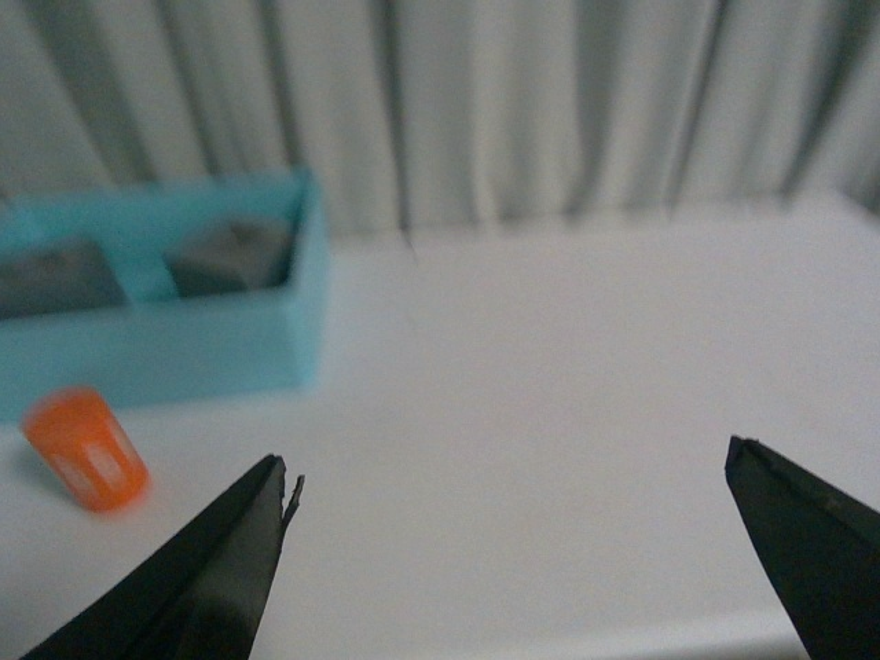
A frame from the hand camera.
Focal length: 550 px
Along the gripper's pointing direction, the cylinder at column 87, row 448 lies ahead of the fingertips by 18 cm.
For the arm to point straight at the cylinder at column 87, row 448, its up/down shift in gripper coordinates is 16 cm down.
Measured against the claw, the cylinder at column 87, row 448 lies left.
